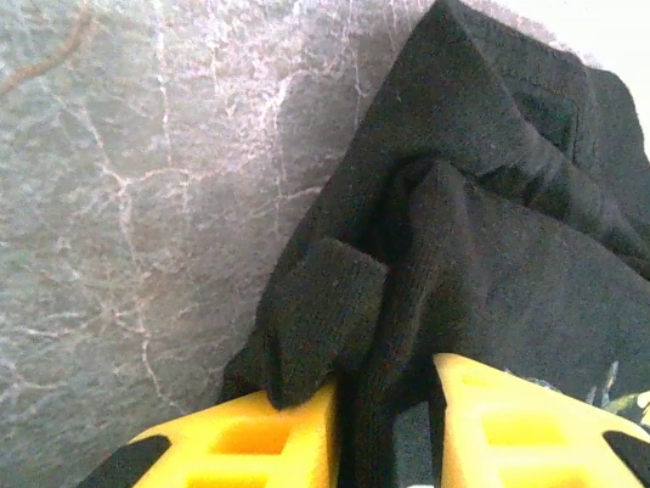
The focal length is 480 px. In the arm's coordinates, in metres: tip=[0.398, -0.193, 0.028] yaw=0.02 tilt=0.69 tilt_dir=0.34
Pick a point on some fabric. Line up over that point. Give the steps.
Fabric: at (496, 225)
Where the gripper would land: (384, 380)
Error right in the image ≈ 0.030 m
Error up in the image ≈ 0.026 m
Image right, in the arm's axes = (cos(yaw), sin(yaw)) = (cos(0.02), sin(0.02)) = (1.000, 0.020)
Image up, in the arm's axes = (-sin(yaw), cos(yaw)) = (-0.020, 1.000)
Move = error right × image right + error up × image up = 0.030 × (1.000, 0.020) + 0.026 × (-0.020, 1.000) = (0.029, 0.027) m
Goal = tip + move = (0.398, -0.193) + (0.029, 0.027) = (0.427, -0.166) m
Distance to move = √(0.029² + 0.027²) = 0.040 m
Lined up to begin with (within 0.02 m)? 0.040 ≥ 0.02, so no
